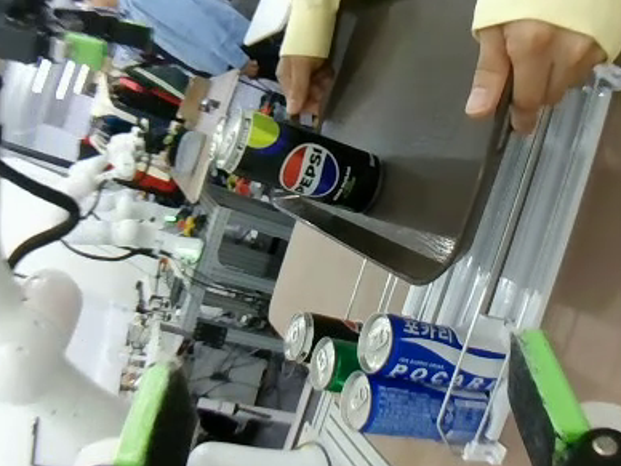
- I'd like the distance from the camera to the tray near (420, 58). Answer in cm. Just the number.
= 52.6
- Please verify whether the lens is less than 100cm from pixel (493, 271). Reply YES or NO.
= YES.
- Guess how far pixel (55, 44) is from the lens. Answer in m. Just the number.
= 0.413
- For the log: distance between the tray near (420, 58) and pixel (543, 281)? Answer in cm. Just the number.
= 23.9
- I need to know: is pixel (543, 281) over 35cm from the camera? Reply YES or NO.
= YES.
